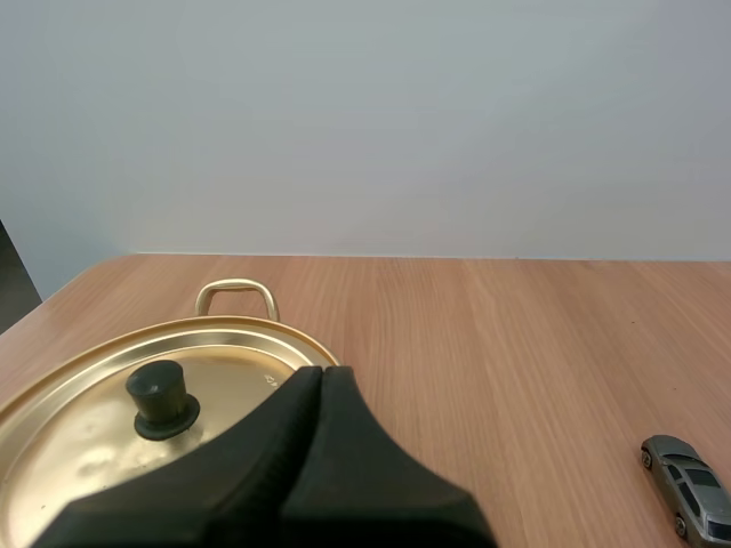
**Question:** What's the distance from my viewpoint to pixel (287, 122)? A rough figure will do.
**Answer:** Looks like 44 cm.

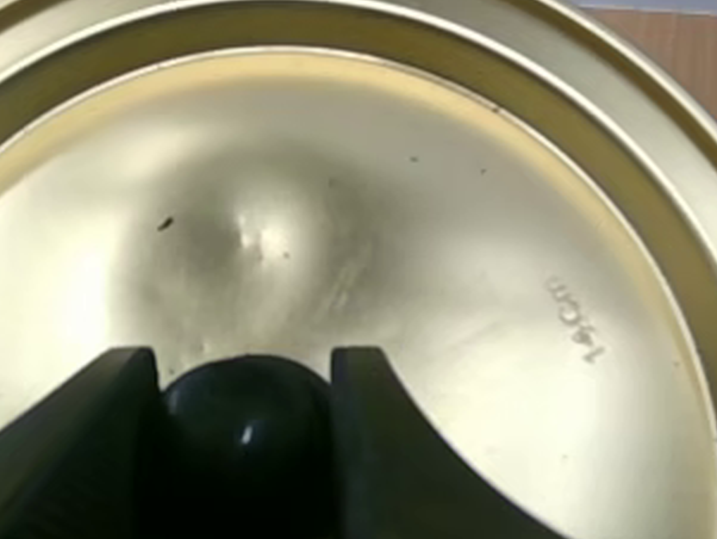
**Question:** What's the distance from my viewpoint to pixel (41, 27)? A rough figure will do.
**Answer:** Looks like 15 cm.

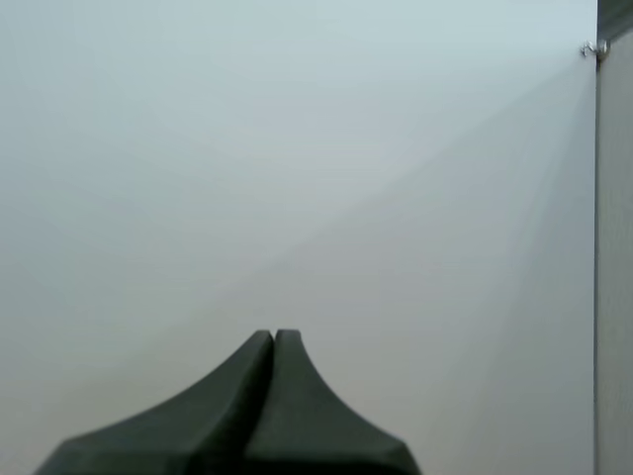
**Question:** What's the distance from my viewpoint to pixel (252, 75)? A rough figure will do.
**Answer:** Looks like 49 cm.

